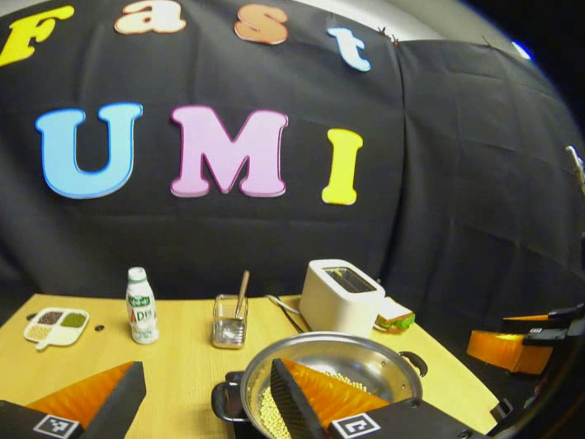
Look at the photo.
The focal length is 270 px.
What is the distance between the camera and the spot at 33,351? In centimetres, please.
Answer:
28.1 cm or so.
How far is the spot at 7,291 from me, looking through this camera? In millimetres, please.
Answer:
Estimated at 428 mm.
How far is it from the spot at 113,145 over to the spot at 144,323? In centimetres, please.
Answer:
About 55.1 cm apart.
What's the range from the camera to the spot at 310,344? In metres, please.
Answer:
Looks like 0.381 m.
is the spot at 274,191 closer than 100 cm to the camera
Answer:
Yes
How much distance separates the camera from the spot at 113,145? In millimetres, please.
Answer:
Its depth is about 584 mm.
